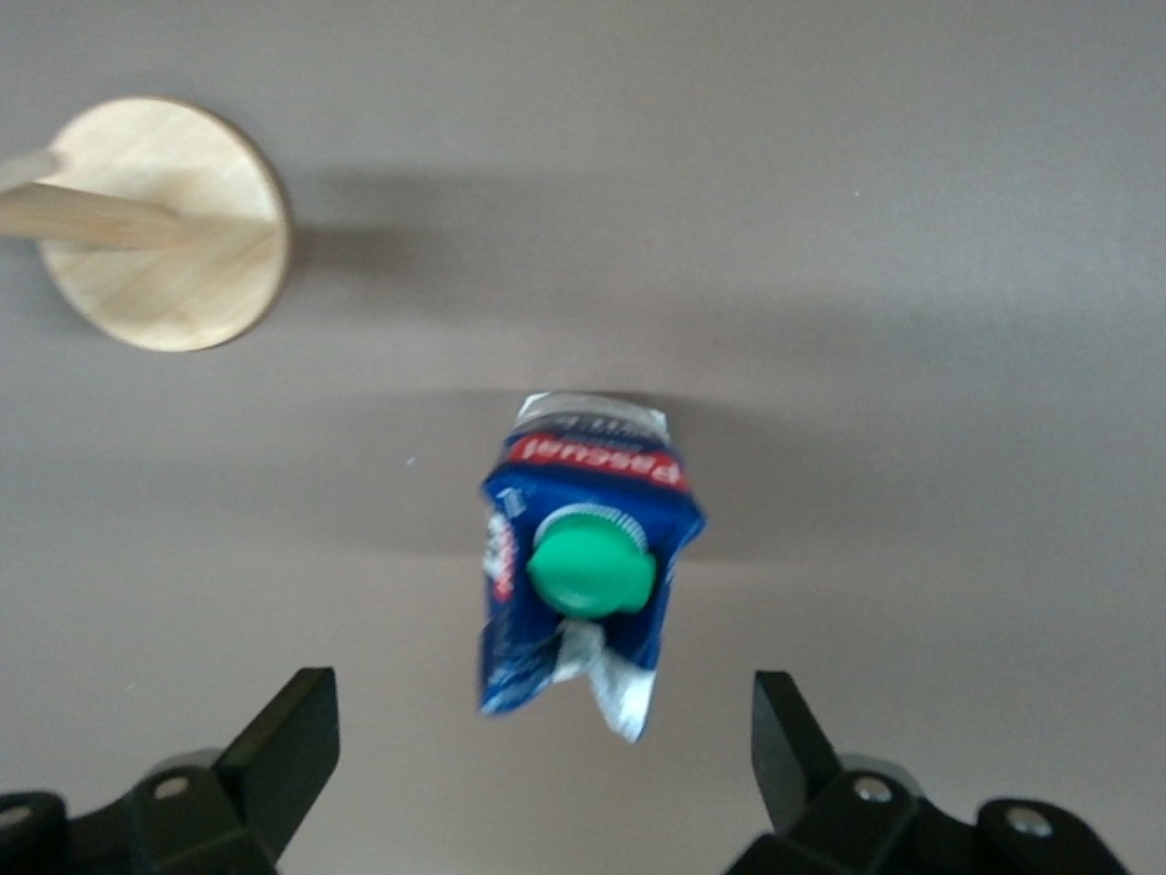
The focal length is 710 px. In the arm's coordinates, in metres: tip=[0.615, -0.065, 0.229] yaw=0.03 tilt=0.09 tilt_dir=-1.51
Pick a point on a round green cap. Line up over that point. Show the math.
Round green cap: at (589, 569)
Spot straight below the gripper: (554, 622)
Error right in the picture ~ 0.011 m
Error up in the picture ~ 0.019 m
Picture right, in the arm's axes = (cos(yaw), sin(yaw)) = (cos(0.03), sin(0.03)) = (1.000, 0.030)
Picture up, in the arm's axes = (-sin(yaw), cos(yaw)) = (-0.030, 1.000)
Move = error right * picture right + error up * picture up = 0.011 * (1.000, 0.030) + 0.019 * (-0.030, 1.000) = (0.010, 0.019) m
Goal = tip + move = (0.615, -0.065) + (0.010, 0.019) = (0.625, -0.046) m
Distance to move = sqrt(0.010**2 + 0.019**2) = 0.021 m
Lined up already (within 0.02 m)? 0.021 >= 0.02, so no
